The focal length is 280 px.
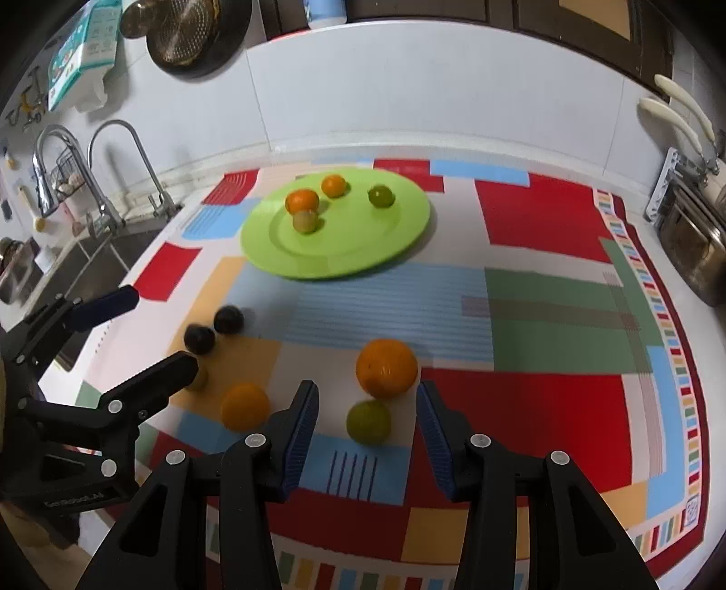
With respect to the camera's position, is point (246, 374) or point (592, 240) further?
point (592, 240)

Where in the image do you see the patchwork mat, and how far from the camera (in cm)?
[544, 308], 21.7 cm

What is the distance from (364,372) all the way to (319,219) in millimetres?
215

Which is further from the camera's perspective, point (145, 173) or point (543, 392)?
point (145, 173)

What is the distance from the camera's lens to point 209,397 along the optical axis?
0.196 metres

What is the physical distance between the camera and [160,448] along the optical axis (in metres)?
0.167

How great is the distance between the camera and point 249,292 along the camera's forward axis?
26.2 centimetres

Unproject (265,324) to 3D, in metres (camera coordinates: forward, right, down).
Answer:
(0.236, -0.090, 0.011)

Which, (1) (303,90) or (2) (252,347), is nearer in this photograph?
(2) (252,347)

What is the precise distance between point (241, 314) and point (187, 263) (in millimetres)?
161

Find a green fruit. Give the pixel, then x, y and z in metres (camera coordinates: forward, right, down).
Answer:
(368, 421), at (0.157, 0.001, 0.065)

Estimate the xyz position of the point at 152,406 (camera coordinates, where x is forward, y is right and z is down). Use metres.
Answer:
(0.088, -0.091, 0.040)

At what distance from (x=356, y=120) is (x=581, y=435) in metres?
0.475

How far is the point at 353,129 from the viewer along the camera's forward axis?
14.63 inches

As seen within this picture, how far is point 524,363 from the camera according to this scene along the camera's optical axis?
0.621ft

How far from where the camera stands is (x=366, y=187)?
13.62 inches

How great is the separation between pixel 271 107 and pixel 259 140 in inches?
2.73

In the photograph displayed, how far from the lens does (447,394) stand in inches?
7.23

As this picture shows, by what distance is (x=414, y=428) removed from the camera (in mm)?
172
